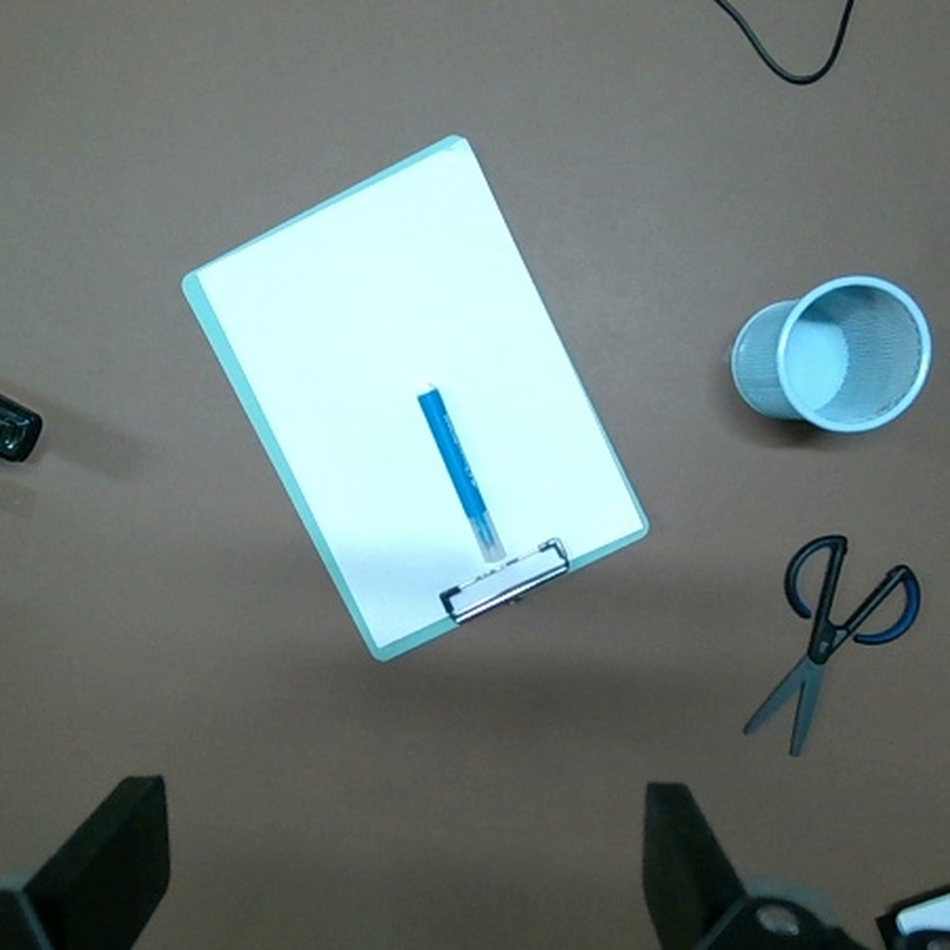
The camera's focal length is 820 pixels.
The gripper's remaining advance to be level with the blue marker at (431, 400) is 41.6 centimeters.
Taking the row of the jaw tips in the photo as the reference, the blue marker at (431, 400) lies above it.
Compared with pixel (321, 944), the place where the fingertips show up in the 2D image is higher.
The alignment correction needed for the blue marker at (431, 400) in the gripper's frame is 1.0 centimeters to the left and 8.7 centimeters up.
